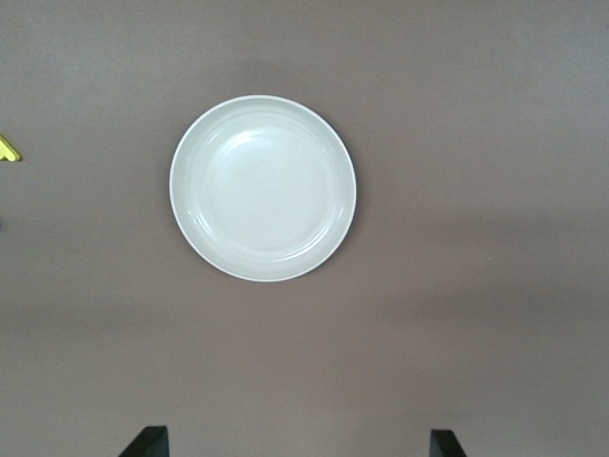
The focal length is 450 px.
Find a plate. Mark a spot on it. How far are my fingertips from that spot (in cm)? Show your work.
Where the fingertips would meet: at (303, 439), depth ≈ 16.4 cm
Plate: at (262, 180), depth ≈ 49.0 cm
Ahead = object depth - fingertip depth = 49.0 - 16.4 = 32.6 cm
Right of the fingertips ≈ -6.6 cm
Down from the fingertips ≈ -16.6 cm
Straight-line distance = sqrt(ahead^2 + right^2 + down^2) = sqrt(32.6^2 + (-6.6)^2 + (-16.6)^2) = 37.2 cm
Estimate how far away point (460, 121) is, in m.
0.48
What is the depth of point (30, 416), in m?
0.59
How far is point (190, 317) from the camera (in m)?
0.55
